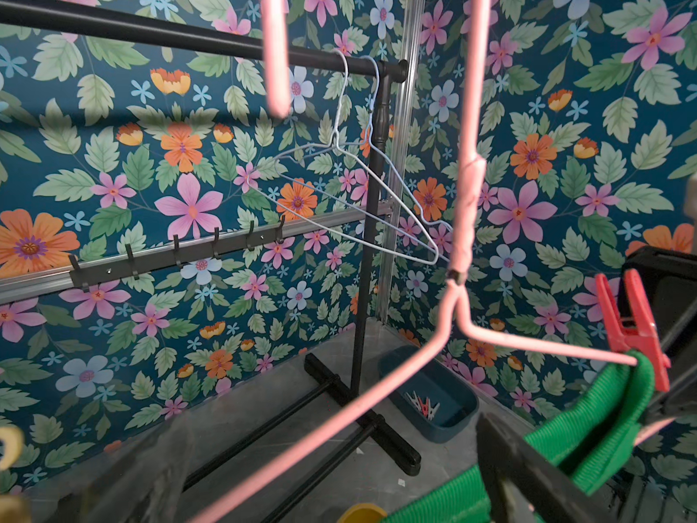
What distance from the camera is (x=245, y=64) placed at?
0.561 meters

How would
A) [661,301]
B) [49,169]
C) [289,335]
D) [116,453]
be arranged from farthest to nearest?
[289,335]
[116,453]
[49,169]
[661,301]

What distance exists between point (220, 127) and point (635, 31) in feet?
2.367

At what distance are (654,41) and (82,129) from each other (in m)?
0.902

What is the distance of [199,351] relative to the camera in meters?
0.701

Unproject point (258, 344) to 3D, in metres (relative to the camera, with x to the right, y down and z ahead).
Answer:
(-0.254, 0.219, 0.812)

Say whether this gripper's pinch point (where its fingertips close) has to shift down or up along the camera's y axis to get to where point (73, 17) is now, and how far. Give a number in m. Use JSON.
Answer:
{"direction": "up", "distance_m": 0.230}

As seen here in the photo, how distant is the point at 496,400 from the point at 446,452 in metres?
0.288

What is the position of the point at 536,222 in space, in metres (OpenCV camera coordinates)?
(0.420, -0.082, 0.667)

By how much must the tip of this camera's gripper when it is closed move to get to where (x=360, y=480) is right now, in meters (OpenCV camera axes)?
(0.027, 0.374, 0.508)

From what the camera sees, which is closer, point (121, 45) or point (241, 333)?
point (121, 45)

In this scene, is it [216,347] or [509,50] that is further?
[216,347]

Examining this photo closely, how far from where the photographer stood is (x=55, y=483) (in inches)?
21.73

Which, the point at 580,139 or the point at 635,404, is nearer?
the point at 635,404

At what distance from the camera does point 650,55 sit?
1.571ft

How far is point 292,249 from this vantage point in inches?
30.68

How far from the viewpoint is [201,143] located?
1.819ft

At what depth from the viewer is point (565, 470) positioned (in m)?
0.156

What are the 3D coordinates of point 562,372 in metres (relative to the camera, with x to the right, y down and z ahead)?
(0.511, 0.250, 0.714)

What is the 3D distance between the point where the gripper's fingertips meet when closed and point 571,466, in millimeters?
143

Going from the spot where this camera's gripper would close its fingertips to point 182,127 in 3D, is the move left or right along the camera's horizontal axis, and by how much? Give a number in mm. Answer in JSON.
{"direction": "left", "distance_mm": 304}

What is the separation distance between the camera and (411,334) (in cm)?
107.1

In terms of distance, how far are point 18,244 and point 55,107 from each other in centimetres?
20.8

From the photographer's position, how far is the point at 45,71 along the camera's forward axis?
40.4cm

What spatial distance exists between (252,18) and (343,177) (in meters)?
0.371

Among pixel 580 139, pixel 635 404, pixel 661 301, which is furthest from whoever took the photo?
pixel 580 139

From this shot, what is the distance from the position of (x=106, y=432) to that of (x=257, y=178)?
2.026ft
